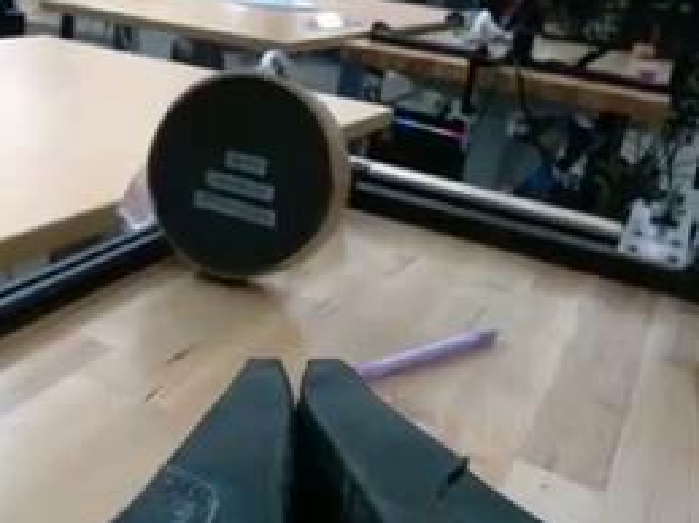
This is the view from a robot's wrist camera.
**i need the depth for the spot at (341, 327)
(in cm) Roughly is fine. Tell me briefly.**
About 56 centimeters from the camera.

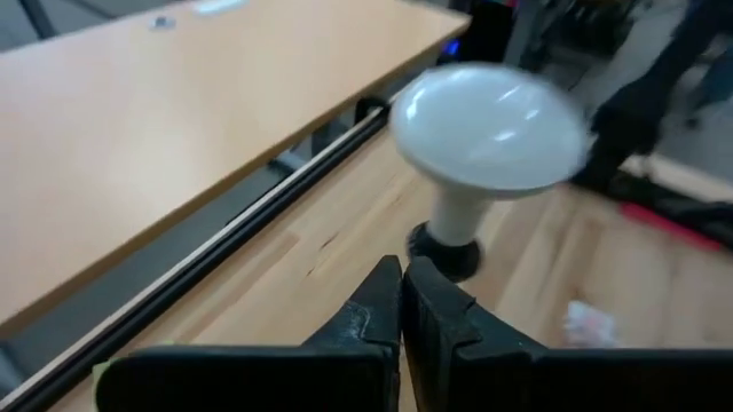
**i need the depth for the spot at (584, 69)
(in cm) Roughly is fine. Tell me briefly.**
About 275 centimeters from the camera.

